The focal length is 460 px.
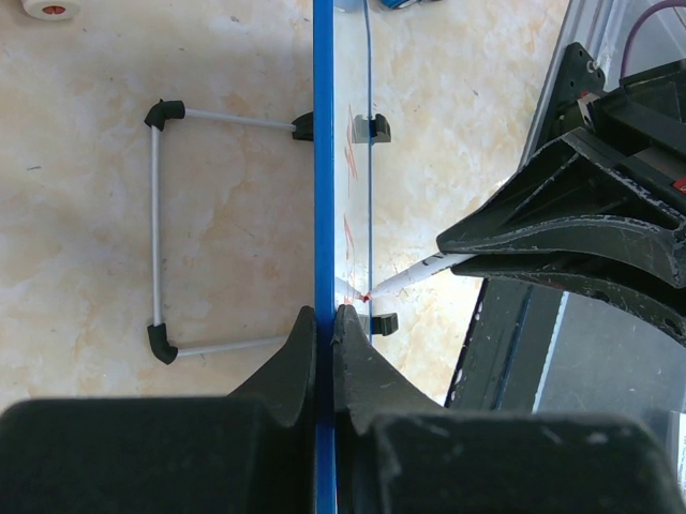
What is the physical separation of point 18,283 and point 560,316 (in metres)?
0.495

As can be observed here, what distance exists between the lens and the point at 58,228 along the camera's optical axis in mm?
250

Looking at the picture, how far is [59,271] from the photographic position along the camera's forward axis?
25.0 centimetres

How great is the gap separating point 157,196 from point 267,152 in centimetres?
8.2

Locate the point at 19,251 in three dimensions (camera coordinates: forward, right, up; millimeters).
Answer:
(240, -172, 3)

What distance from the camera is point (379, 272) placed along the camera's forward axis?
378 millimetres

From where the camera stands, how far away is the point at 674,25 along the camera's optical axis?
2.118 ft

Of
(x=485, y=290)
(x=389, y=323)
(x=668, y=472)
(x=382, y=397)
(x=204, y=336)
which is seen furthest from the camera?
(x=485, y=290)

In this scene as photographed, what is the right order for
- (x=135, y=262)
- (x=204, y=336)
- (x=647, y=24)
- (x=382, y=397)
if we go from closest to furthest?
(x=382, y=397) < (x=135, y=262) < (x=204, y=336) < (x=647, y=24)

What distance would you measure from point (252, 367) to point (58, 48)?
0.734 feet

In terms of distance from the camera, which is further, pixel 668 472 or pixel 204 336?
pixel 204 336

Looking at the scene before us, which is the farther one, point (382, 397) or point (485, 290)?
point (485, 290)

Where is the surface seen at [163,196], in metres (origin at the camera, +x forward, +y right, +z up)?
(0.281, -0.111, 0.037)

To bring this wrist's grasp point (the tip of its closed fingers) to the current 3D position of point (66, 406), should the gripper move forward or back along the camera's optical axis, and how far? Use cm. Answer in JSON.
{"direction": "back", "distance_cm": 11.6}

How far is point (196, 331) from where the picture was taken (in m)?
0.294

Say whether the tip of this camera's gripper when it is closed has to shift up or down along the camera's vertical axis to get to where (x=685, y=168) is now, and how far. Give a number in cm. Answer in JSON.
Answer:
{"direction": "up", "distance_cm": 5.0}

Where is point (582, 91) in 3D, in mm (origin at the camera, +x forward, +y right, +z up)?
(520, 266, 184)

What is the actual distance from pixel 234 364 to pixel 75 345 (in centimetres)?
9.7

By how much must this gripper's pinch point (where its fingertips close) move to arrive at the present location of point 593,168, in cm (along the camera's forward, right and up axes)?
(5.0, 11.1, 5.7)

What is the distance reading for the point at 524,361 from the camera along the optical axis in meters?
0.477

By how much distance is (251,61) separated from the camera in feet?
1.022

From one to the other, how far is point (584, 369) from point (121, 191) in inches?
20.47

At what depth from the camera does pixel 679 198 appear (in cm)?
15.2

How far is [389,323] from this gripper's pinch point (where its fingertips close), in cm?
19.9

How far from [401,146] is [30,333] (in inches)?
11.54

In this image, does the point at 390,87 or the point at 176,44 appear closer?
the point at 176,44

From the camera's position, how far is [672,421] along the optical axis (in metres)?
0.663
